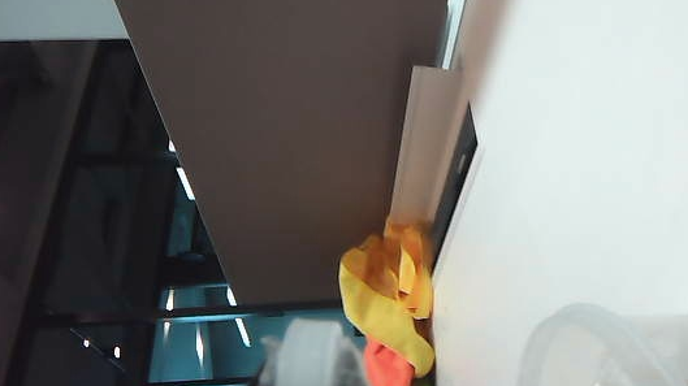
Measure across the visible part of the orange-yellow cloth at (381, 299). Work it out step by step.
Physical size ≈ 13.4 cm
Edge pixels: (342, 300), (431, 299)
Size in the image = √((431 − 342)² + (300 − 299)²) = 89 px
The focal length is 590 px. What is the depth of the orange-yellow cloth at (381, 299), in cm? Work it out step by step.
Distance = focal length × physical size / size in the image = 590 × 13.4 / 89 = 88.8 cm
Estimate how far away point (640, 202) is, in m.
0.284
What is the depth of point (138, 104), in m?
4.876
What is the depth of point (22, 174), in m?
3.390
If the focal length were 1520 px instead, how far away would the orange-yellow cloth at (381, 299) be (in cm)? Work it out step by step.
Distance = focal length × physical size / size in the image = 1520 × 13.4 / 89 = 228.9 cm
